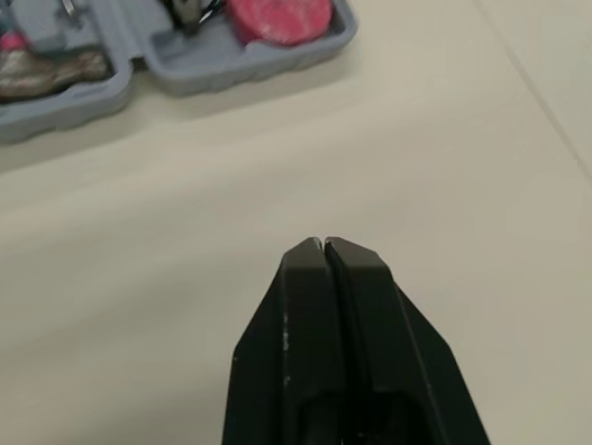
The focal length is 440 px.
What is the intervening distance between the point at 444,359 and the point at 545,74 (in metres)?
0.301

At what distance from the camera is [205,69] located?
207mm

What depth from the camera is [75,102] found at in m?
0.188

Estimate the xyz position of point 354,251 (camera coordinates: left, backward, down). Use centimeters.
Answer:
(-1.1, -8.3, 0.5)

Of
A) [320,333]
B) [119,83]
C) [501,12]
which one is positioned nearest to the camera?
[320,333]

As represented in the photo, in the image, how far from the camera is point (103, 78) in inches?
7.83

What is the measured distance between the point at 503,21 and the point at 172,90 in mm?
237

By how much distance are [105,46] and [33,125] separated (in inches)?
1.96

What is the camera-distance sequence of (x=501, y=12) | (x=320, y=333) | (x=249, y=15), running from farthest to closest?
1. (x=501, y=12)
2. (x=249, y=15)
3. (x=320, y=333)

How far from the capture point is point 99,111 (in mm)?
200

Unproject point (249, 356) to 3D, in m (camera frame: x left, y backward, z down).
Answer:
(0.007, -0.065, 0.020)

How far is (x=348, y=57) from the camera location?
0.842 feet

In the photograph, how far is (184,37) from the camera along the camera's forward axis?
22.6 centimetres

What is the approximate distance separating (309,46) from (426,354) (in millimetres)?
198

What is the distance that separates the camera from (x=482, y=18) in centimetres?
29.8

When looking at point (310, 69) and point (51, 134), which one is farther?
point (310, 69)

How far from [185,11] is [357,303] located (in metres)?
0.202

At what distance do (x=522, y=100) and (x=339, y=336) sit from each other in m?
0.279

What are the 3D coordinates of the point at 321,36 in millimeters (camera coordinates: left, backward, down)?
(-14, -234, -100)

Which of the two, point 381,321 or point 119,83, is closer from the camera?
point 381,321

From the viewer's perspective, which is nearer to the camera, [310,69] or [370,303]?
[370,303]

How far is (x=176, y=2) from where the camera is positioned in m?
0.218

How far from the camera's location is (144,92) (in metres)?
0.219
